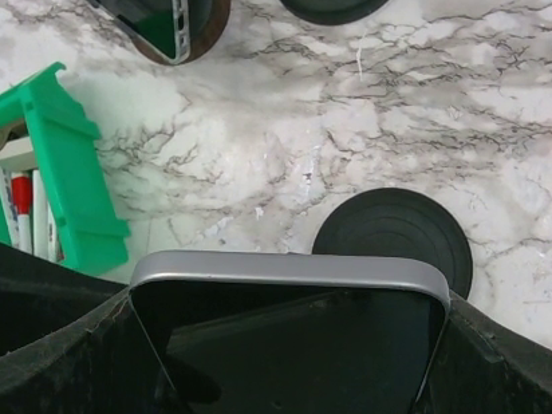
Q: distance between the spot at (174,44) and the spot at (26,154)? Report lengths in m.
0.174 m
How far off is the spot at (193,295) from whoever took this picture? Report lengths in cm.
11.3 cm
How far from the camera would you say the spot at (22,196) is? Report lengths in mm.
462 mm
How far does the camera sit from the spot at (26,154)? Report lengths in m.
0.440 m
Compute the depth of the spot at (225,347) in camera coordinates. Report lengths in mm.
127 mm
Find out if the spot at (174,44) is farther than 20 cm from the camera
yes
